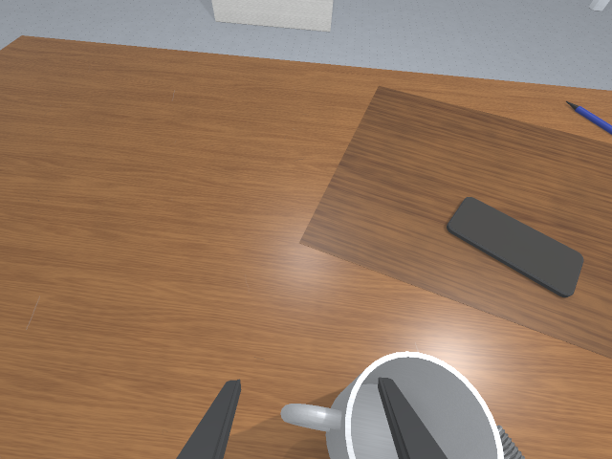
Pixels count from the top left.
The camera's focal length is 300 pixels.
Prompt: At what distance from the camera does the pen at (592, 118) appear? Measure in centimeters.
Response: 51 cm

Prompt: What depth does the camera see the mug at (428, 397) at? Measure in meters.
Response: 0.22 m

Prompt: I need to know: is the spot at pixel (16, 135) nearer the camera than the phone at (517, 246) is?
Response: no

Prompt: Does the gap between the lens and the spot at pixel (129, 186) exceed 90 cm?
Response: no

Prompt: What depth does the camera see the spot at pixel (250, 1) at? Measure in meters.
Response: 1.94 m

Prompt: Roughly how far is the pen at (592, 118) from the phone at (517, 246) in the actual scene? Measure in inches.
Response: 14 in

